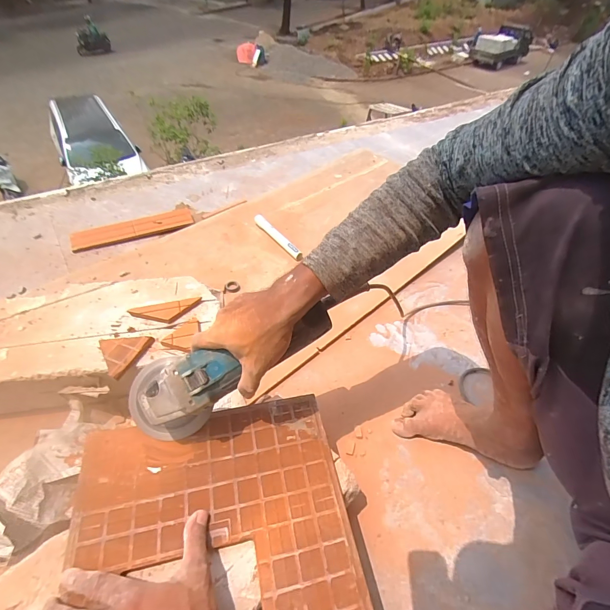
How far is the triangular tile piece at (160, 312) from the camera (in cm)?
57.4
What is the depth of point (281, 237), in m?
0.88
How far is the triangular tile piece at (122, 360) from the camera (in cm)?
51.7
